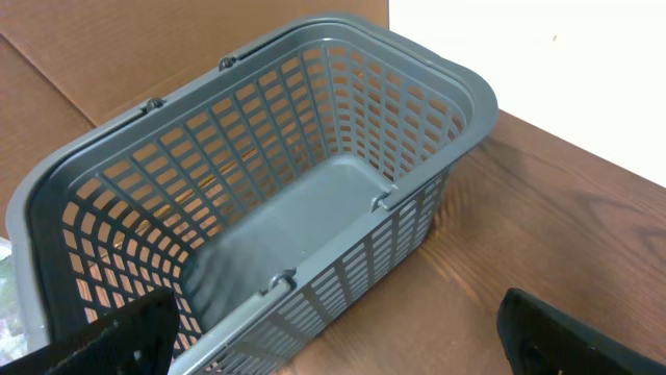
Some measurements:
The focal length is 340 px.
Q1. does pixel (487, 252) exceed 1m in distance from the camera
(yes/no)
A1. No

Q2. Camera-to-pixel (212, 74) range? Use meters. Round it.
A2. 0.40

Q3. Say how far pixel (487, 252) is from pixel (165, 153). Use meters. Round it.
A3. 0.47

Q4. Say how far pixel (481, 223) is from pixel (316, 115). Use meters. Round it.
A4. 0.31

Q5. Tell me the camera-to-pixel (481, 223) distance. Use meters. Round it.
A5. 0.54

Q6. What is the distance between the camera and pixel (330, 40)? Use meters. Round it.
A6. 0.45

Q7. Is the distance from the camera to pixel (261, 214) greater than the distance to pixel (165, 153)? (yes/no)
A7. Yes

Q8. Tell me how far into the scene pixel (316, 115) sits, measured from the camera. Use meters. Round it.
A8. 0.54

